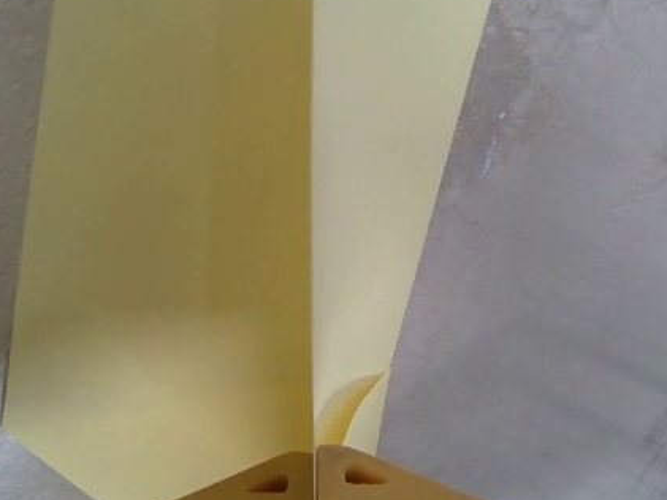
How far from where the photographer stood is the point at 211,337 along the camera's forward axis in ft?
0.380

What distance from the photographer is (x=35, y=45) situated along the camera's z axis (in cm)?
8.1

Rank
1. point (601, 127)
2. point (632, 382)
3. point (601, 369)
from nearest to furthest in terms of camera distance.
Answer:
point (601, 127)
point (601, 369)
point (632, 382)

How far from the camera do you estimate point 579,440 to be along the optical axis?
0.317 m

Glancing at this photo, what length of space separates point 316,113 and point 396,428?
0.346ft

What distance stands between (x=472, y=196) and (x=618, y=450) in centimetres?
28.8

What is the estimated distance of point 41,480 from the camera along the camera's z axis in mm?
104

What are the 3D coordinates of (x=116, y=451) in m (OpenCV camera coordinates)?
(-0.039, 0.036, 0.109)

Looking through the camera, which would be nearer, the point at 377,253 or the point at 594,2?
the point at 377,253

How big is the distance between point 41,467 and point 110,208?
0.047 metres

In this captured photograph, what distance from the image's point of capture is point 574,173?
20.8 centimetres

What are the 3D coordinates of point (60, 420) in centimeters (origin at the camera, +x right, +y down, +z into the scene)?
(-4.5, 2.8, 9.9)

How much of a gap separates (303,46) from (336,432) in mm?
97

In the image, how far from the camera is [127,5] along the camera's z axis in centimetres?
8.5

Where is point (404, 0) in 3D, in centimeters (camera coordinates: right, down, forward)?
(1.4, -5.0, 12.3)

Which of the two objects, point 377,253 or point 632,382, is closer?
point 377,253

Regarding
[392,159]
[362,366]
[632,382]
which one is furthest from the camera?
[632,382]

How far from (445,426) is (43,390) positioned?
0.142 meters

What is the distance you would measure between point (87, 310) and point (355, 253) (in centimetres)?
6.3

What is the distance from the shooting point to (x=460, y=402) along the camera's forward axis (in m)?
0.207

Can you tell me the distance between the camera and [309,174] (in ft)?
0.396

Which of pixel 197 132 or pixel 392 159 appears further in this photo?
pixel 392 159

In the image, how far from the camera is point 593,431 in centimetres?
33.0
